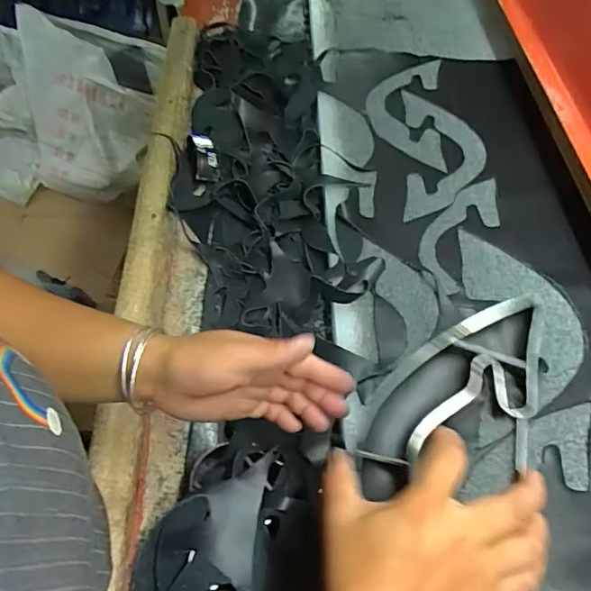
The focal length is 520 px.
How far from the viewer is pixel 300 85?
30.98 inches

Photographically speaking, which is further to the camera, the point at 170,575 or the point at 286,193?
the point at 286,193

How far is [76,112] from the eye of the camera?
5.329 feet

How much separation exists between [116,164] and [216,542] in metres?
1.48

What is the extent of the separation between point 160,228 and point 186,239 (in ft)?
0.12

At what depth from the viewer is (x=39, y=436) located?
0.28 meters

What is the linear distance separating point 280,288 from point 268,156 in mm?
230

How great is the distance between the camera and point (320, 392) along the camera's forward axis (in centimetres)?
41.4

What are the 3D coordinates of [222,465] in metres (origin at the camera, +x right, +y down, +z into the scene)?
(-0.065, 0.151, 0.460)

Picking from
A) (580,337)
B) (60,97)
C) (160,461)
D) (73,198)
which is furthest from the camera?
(73,198)

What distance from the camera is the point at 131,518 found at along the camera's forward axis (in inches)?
16.98

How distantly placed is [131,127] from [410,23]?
1041 mm

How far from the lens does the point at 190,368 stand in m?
0.36

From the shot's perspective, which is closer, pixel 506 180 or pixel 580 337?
pixel 580 337

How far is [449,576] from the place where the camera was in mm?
290

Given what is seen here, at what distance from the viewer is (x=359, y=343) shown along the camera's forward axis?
1.785 feet

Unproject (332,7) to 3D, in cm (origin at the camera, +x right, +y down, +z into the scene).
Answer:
(6.5, -50.2, 90.3)

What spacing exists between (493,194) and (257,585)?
52.7 centimetres

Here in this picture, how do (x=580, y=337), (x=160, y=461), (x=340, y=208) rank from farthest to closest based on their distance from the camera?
(x=340, y=208) > (x=580, y=337) > (x=160, y=461)

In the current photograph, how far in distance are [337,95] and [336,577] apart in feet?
2.21

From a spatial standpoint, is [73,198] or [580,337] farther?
[73,198]

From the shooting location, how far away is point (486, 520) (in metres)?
0.31

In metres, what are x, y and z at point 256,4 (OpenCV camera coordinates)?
(-0.072, -0.533, 0.947)
